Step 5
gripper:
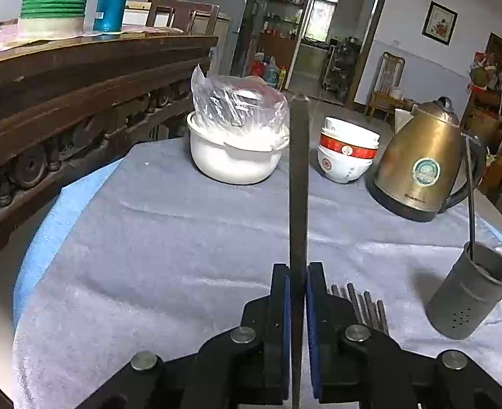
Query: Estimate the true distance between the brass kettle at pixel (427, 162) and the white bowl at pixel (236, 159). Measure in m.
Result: 0.33
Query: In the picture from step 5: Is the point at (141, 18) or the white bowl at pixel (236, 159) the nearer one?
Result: white bowl at pixel (236, 159)
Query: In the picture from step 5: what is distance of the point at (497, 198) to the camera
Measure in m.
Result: 2.42
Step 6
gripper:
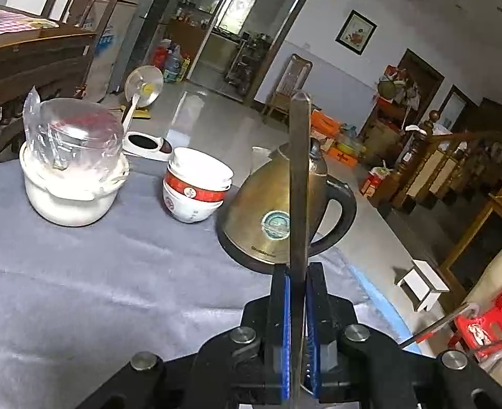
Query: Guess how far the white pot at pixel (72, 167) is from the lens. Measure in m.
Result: 0.37
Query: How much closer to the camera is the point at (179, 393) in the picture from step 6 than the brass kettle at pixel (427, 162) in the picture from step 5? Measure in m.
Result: 0.42
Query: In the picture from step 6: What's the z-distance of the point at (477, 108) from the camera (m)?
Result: 4.64
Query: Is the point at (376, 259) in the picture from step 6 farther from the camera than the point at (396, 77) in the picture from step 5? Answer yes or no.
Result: No.
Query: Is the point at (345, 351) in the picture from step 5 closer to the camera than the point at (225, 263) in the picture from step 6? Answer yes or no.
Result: Yes.
